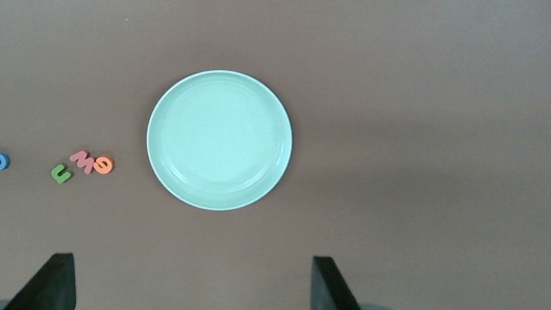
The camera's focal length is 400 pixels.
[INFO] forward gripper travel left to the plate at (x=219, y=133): 406 mm
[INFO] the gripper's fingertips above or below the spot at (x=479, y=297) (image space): above
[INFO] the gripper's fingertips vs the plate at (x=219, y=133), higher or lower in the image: lower
